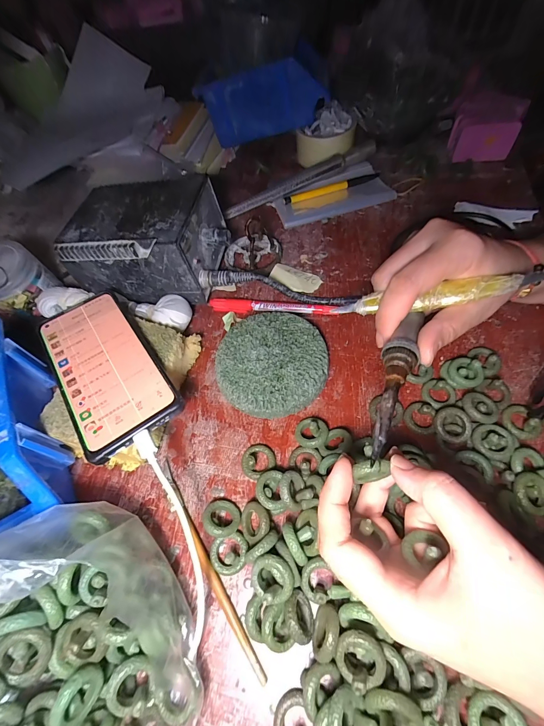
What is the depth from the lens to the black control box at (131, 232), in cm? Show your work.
Edge pixels: (55, 240), (229, 239)
Real span parallel to the image plane ~ 19.0 cm
Span in pixels = sqrt((229 - 55)**2 + (240 - 239)**2) = 174 px
Focal length ~ 310 px
Distance = focal length * real span / span in pixels = 310 * 19.0 / 174 = 33.9 cm
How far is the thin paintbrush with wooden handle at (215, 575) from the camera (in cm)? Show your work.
Edge pixels: (164, 468), (265, 686)
Real span parallel to the image plane ~ 17.2 cm
Span in pixels = sqrt((265 - 164)**2 + (686 - 468)**2) = 240 px
Distance = focal length * real span / span in pixels = 310 * 17.2 / 240 = 22.2 cm
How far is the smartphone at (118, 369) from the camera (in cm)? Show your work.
Edge pixels: (57, 315), (131, 443)
Real span parallel to the image plane ~ 12.3 cm
Span in pixels = sqrt((131 - 57)**2 + (443 - 315)**2) = 148 px
Distance = focal length * real span / span in pixels = 310 * 12.3 / 148 = 25.8 cm
